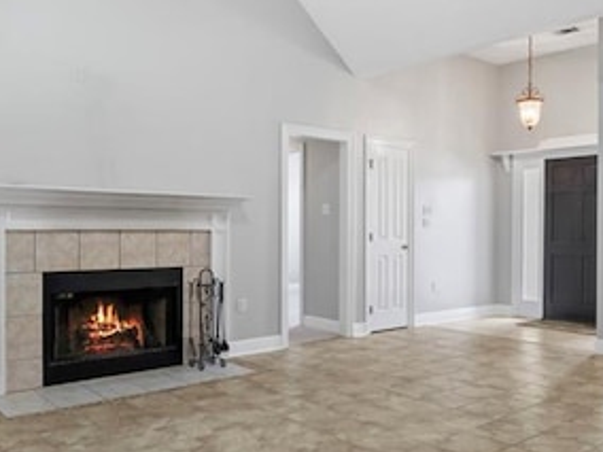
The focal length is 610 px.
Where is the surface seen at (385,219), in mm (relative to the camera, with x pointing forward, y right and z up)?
(6802, 955, 55)

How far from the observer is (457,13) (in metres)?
4.96

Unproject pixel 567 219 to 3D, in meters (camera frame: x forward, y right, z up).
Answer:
(7.53, 3.38, 0.07)

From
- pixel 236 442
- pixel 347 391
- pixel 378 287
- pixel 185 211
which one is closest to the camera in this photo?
pixel 236 442

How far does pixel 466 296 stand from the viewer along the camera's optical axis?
7.73 m

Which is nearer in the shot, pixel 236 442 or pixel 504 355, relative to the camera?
pixel 236 442

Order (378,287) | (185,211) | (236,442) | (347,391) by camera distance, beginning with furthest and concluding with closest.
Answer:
1. (378,287)
2. (185,211)
3. (347,391)
4. (236,442)

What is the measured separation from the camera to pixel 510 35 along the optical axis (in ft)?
16.2

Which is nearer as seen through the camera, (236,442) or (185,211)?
(236,442)

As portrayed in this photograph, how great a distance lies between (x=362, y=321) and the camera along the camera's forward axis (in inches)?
257

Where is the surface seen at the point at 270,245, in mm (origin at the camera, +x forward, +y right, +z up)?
(5701, -272, -193)

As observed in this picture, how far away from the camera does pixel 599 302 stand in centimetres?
554

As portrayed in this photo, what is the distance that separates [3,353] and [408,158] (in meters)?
4.62

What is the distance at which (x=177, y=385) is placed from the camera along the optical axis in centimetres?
446

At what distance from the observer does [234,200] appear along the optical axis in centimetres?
525

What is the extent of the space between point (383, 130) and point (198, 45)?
2317mm

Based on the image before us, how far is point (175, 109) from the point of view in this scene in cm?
515

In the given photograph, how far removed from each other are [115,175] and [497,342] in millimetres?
3943

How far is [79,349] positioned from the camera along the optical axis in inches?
186

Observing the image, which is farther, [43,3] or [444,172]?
[444,172]

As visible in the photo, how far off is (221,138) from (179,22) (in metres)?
0.99

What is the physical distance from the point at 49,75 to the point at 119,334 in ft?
6.61

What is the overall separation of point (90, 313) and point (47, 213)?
2.84ft
